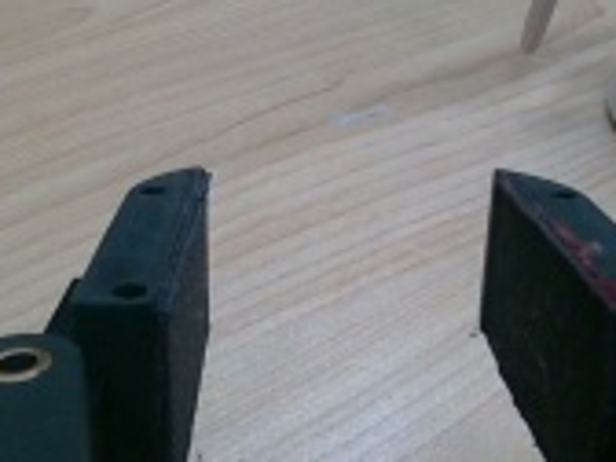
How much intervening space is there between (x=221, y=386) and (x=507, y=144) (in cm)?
12.4

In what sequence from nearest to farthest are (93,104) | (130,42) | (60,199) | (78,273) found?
1. (78,273)
2. (60,199)
3. (93,104)
4. (130,42)

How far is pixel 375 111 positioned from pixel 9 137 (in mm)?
113

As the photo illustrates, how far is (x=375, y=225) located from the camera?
0.695 ft

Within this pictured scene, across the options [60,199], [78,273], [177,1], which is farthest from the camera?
[177,1]

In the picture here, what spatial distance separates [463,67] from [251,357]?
0.492ft

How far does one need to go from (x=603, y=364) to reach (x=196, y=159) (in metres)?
0.168

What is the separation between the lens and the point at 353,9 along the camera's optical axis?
12.17 inches

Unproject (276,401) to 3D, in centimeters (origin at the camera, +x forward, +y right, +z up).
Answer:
(16.7, -0.7, -3.5)

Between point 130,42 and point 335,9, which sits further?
point 335,9

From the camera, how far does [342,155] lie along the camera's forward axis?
0.769 ft

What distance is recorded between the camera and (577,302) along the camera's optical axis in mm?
79

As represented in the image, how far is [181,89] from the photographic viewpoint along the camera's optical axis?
256mm

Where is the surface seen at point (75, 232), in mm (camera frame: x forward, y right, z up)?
(202, -60, 0)

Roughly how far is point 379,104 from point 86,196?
0.100 metres

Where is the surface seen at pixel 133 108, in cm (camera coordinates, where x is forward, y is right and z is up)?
(24.6, -5.5, 3.9)

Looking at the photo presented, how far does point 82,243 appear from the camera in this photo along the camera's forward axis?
199 mm

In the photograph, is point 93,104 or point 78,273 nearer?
point 78,273

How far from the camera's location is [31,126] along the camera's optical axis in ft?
0.773

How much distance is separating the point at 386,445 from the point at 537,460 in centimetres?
3.0

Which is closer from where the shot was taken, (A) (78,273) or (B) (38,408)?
(B) (38,408)

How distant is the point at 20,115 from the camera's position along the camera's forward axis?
0.240 metres

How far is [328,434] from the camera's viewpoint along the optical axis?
162 millimetres
